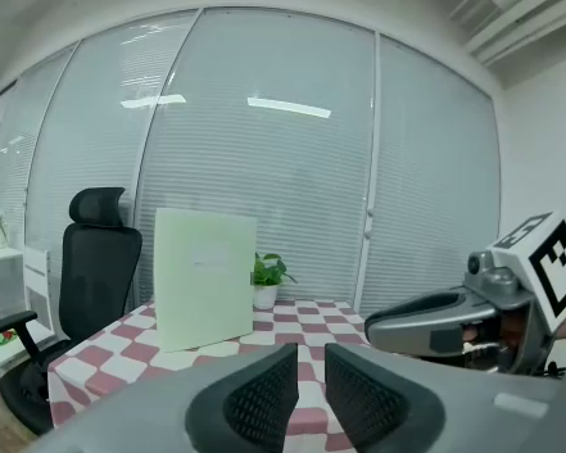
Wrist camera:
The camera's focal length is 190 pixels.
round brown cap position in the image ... No round brown cap in view.
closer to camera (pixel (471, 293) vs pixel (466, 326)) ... pixel (466, 326)
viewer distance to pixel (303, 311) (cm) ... 68.8
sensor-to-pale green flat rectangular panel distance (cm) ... 42.8
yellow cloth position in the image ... No yellow cloth in this image.
